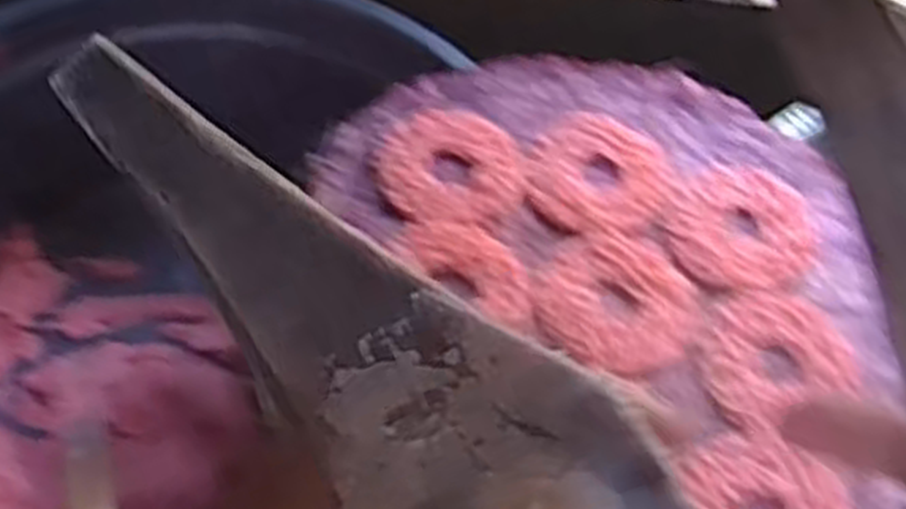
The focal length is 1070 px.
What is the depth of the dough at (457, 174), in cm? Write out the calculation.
Opposite edges: (372, 167), (524, 167)
True span ≈ 8.6 cm
Apparent span = 524 - 372 = 152 px
Depth = focal length × true span / apparent span = 1070 × 8.6 / 152 = 60.5 cm
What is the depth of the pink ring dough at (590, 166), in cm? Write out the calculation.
Opposite edges: (527, 174), (671, 174)
True span ≈ 8.2 cm
Apparent span = 671 - 527 = 144 px
Depth = focal length × true span / apparent span = 1070 × 8.2 / 144 = 60.9 cm
